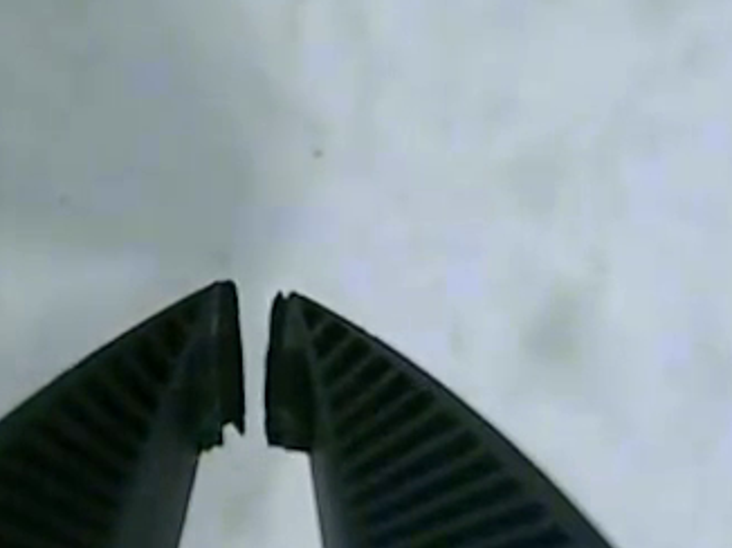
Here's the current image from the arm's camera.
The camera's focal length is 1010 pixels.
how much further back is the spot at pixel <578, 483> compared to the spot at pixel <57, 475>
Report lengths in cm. 5.0
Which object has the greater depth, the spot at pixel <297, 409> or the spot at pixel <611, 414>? spot at pixel <611, 414>
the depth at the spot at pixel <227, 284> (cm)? 12.9
